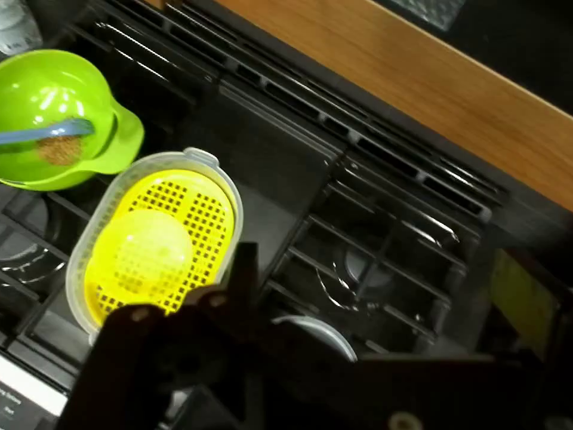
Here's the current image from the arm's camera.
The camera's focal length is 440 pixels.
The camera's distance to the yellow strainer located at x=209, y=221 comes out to 61.8 cm.
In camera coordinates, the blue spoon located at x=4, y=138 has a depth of 57.3 cm.
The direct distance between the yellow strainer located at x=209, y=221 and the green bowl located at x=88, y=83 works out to 24.4 cm.
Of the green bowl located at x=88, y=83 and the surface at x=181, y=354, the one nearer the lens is the surface at x=181, y=354.
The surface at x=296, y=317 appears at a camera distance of 58.3 cm.
